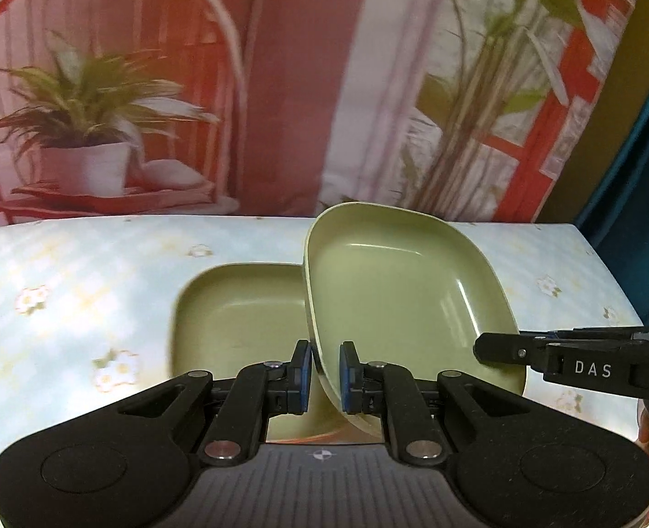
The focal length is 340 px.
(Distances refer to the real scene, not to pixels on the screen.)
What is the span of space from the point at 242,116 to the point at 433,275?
26.1cm

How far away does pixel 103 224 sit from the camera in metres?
0.32

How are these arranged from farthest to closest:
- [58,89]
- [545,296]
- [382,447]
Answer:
1. [545,296]
2. [58,89]
3. [382,447]

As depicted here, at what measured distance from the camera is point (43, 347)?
207mm

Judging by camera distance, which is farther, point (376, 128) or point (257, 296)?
point (376, 128)

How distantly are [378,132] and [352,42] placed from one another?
11.5cm

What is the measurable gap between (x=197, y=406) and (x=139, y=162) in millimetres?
370

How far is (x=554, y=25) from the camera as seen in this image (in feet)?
0.84

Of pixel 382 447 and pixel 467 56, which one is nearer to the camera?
pixel 382 447

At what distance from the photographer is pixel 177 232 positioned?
328 mm

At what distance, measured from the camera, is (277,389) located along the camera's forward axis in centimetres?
9.2

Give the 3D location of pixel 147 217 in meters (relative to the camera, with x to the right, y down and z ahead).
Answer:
(-0.195, -0.051, 0.342)

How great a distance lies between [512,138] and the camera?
37.8cm

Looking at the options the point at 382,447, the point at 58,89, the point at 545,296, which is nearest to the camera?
the point at 382,447

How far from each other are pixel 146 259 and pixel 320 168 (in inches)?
8.95

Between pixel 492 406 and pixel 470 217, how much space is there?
0.44 meters

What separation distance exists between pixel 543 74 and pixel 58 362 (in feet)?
1.91

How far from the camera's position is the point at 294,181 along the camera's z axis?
1.366ft

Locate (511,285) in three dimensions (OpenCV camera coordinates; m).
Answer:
(0.215, 0.025, 0.354)

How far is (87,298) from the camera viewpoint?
0.820 ft

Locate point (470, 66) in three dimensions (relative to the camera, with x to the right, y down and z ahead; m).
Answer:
(0.161, -0.218, 0.308)

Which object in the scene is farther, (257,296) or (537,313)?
(537,313)

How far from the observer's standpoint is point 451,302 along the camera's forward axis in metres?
0.21
